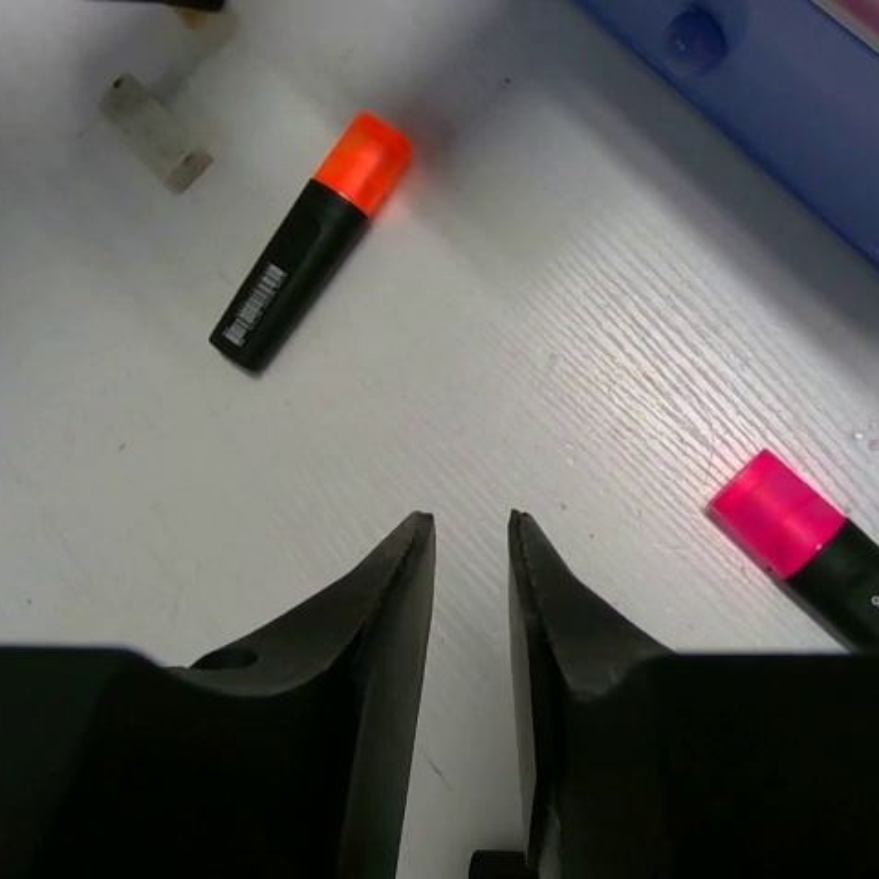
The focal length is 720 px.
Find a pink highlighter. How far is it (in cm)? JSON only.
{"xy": [821, 550], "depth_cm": 21.1}
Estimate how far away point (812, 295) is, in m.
0.240
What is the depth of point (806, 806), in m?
0.030
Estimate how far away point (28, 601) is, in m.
0.278
